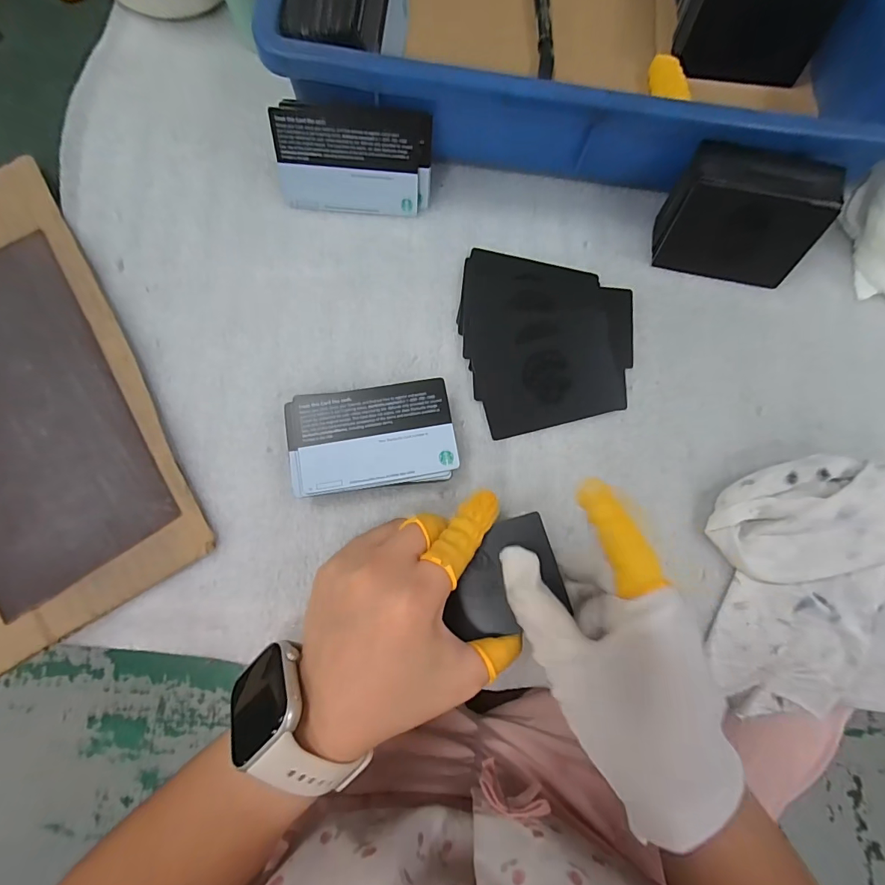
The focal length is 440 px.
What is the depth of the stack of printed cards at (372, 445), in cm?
25.1
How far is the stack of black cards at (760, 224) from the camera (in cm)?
27.0
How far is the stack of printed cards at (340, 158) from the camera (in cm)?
26.5
